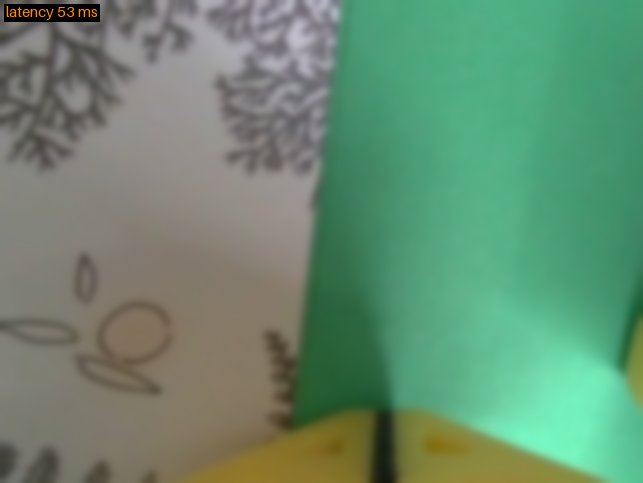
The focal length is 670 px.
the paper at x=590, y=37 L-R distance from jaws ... 2.6 cm to the right
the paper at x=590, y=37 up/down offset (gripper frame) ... 5.2 cm up
